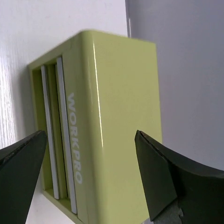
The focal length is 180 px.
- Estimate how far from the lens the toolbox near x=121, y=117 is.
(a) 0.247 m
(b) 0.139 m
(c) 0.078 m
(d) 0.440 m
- (a) 0.247 m
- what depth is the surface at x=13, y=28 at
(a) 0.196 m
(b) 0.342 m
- (b) 0.342 m
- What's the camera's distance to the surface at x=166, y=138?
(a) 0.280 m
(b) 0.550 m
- (b) 0.550 m
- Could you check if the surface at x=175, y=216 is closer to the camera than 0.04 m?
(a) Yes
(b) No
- (b) No
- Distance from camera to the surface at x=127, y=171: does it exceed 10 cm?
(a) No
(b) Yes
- (b) Yes
